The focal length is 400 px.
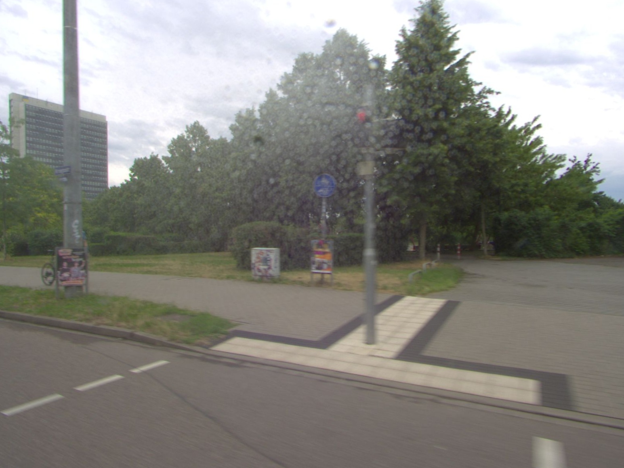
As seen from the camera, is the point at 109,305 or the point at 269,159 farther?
the point at 269,159

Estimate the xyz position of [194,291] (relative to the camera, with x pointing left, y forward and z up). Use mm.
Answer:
(3039, 10124, -1426)

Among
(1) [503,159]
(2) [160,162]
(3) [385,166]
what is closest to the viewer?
(1) [503,159]

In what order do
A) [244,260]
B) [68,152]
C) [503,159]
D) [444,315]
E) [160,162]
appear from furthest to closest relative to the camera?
[160,162] → [503,159] → [244,260] → [68,152] → [444,315]

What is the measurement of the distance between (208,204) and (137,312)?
30972 millimetres

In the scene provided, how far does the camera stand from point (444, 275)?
13866 mm

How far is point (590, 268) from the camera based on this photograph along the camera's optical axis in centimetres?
1652

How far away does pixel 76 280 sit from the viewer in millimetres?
9545

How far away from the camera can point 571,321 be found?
643 centimetres

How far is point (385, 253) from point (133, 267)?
11677 mm

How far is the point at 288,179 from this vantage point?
2107 centimetres

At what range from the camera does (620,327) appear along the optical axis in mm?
6012

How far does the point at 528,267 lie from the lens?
17.9 m

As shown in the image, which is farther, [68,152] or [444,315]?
[68,152]

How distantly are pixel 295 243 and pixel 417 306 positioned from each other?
9870mm

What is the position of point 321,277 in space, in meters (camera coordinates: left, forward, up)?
(-0.32, 13.06, -1.38)

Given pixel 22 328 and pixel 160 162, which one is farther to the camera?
pixel 160 162

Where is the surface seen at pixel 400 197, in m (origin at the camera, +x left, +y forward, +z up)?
(-3.88, 17.68, 1.56)

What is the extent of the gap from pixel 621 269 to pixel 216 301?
624 inches

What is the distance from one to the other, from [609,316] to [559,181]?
24305 mm

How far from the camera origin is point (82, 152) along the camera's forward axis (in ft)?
32.2

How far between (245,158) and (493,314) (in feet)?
61.8

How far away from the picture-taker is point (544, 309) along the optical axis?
7446 mm
